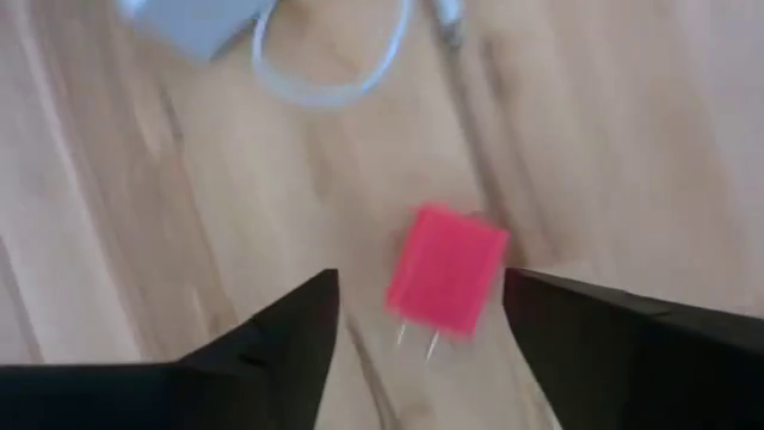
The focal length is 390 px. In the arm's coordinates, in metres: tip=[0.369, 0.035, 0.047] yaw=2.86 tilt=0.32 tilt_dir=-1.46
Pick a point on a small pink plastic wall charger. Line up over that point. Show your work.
Small pink plastic wall charger: at (448, 271)
Where the gripper would land: (424, 265)
Gap right in the picture ≈ 0.008 m
Gap up in the picture ≈ -0.002 m
Picture right, in the arm's axes = (cos(yaw), sin(yaw)) = (cos(2.86), sin(2.86)) = (-0.961, 0.278)
Picture up, in the arm's axes = (-sin(yaw), cos(yaw)) = (-0.278, -0.961)
Move = gap right × picture right + gap up × picture up = 0.008 × (-0.961, 0.278) + (-0.002) × (-0.278, -0.961) = (-0.007, 0.004) m
Target = tip + move = (0.369, 0.035) + (-0.007, 0.004) = (0.362, 0.039) m
Length of the move = √((-0.007)² + 0.004²) = 0.008 m
Lined up already (within 0.02 m)? 0.008 < 0.02, so yes
